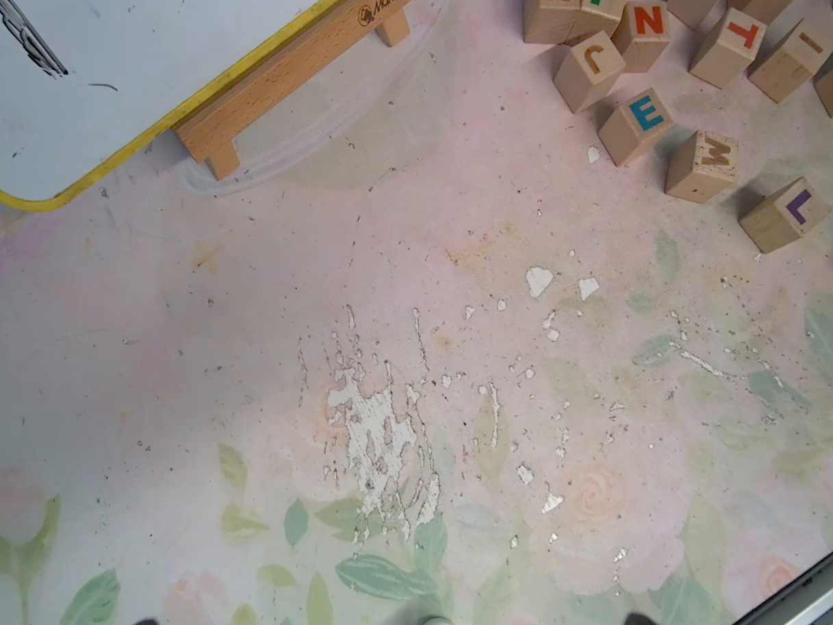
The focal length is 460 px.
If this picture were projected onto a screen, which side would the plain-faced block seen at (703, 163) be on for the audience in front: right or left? Right.
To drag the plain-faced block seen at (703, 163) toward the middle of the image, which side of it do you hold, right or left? Left.
